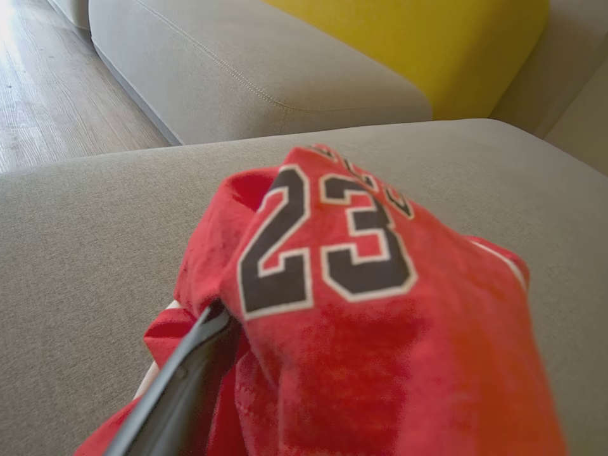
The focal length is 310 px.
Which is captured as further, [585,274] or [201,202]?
[585,274]

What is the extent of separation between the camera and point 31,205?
216mm

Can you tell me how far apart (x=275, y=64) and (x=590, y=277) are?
0.577m

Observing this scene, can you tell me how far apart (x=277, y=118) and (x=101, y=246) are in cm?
36.8

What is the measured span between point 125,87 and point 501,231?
1.197 meters

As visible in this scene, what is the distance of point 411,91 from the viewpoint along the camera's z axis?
686 mm

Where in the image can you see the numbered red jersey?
[350, 304]

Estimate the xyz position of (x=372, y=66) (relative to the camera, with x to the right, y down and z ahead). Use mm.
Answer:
(160, -380, 735)

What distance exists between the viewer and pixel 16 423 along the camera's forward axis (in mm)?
128

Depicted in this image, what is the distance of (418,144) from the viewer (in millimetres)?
425

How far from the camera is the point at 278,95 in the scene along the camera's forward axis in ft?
1.687

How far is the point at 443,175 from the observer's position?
369 millimetres

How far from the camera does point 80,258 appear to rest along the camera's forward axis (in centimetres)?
18.8

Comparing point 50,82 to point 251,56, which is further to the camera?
point 50,82

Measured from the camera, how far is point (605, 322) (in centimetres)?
23.8

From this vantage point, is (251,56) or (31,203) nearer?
(31,203)

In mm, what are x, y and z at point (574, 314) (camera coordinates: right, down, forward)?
(208, 66, 238)

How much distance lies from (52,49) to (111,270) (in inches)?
66.10
